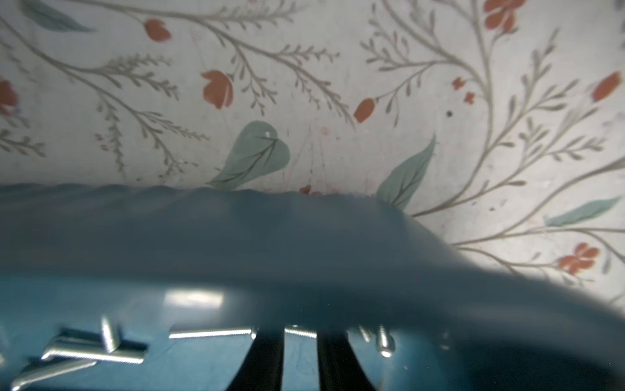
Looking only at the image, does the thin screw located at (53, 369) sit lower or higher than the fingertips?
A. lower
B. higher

A

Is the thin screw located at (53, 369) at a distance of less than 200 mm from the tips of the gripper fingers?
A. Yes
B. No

A

